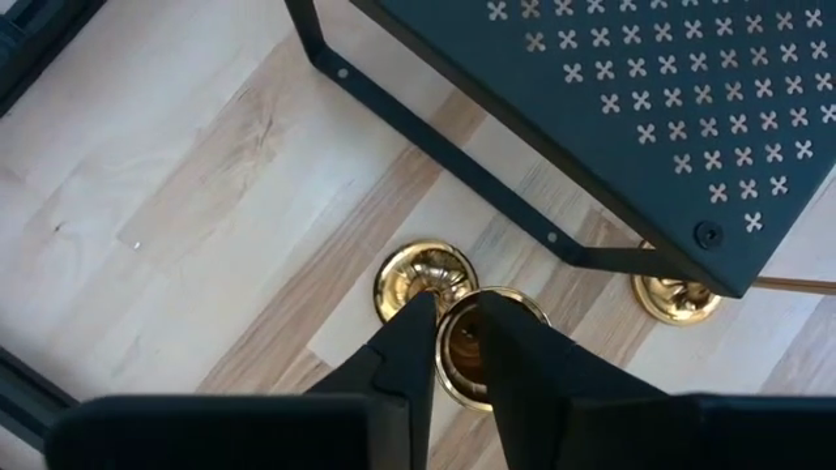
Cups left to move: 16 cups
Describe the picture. A dark gripper reaches down around the rim of a shiny gold cup on a light wooden surface, with two round gold pieces and a dark metal rack with cross-shaped holes nearby.
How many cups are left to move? There are 16 cups left to move.
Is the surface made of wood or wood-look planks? Yes, it has a light wood-plank look.
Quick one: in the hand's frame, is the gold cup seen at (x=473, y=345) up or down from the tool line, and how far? Down by 0.6 cm.
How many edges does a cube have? A cube has 12 edges.
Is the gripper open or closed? Partly open
